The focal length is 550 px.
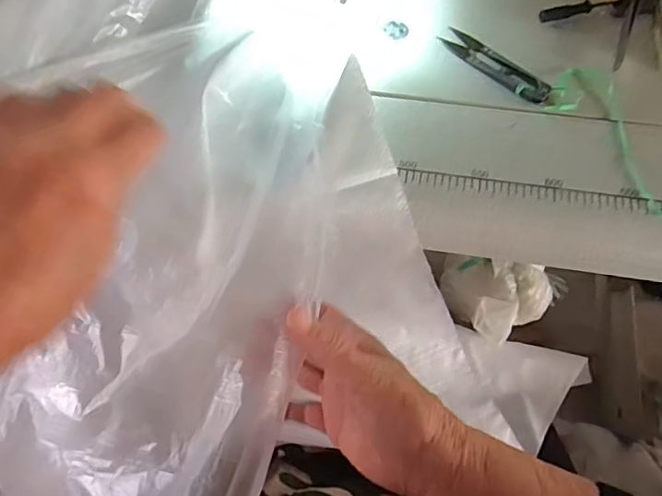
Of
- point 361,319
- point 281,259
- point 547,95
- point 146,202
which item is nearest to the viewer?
point 281,259

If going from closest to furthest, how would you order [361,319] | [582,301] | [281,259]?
[281,259]
[361,319]
[582,301]

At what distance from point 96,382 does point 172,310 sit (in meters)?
0.06

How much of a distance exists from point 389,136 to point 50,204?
9.89 inches

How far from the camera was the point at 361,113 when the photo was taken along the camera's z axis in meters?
0.37

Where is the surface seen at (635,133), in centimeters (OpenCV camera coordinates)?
(21.5, -8.1, 38.8)

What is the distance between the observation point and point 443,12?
1.486 feet

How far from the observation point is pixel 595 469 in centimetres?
80.7

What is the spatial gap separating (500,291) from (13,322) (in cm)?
42.9

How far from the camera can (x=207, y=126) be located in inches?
14.48

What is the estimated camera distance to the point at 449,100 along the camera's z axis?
1.348 feet

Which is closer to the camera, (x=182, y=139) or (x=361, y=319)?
(x=182, y=139)

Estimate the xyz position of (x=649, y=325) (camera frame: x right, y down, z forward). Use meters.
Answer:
(0.549, 0.134, 0.946)

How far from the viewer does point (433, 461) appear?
294 mm

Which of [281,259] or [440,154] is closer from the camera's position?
[281,259]

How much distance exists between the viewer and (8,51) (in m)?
0.38

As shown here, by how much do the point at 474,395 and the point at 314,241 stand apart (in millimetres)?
226

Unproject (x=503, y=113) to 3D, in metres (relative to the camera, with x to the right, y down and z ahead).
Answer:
(0.127, -0.098, 0.402)

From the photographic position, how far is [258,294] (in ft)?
1.03

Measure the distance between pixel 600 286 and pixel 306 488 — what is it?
0.70m

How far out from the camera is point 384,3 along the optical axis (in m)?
0.46

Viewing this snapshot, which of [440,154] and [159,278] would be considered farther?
[440,154]

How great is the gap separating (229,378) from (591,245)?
9.82 inches
